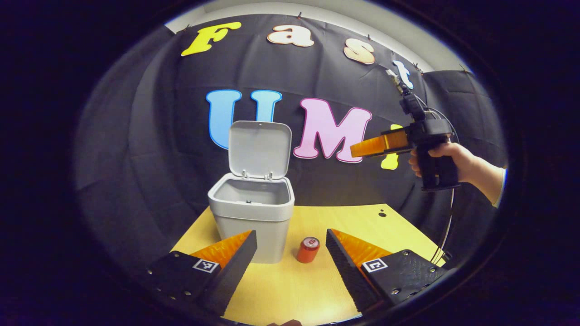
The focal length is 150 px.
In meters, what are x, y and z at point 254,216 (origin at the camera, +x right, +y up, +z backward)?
(-0.083, -0.132, -0.320)

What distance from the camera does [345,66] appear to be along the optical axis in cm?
50.9

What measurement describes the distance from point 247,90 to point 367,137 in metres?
0.620

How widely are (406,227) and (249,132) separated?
965 millimetres

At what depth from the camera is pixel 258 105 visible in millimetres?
565

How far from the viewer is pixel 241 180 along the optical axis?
46.5cm

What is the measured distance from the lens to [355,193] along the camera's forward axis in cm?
79.7

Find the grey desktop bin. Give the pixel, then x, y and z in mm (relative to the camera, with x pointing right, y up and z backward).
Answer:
(251, 217), at (-92, -136, -321)

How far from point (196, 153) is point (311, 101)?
24.30 inches

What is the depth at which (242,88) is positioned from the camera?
527mm

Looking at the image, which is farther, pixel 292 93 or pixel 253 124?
pixel 292 93

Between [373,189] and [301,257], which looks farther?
[373,189]

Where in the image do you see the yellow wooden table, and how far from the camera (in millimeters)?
[362,222], 668 millimeters

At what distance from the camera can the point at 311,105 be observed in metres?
0.580

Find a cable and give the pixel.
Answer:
(448,227)

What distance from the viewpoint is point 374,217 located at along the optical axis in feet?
2.306

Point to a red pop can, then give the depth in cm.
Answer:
(308, 250), 37.8 cm

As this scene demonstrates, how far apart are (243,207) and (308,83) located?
1.999ft

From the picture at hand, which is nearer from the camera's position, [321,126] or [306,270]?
[306,270]

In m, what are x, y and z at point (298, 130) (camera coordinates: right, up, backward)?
(0.037, 0.189, -0.621)

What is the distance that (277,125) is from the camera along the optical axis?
1.413 ft
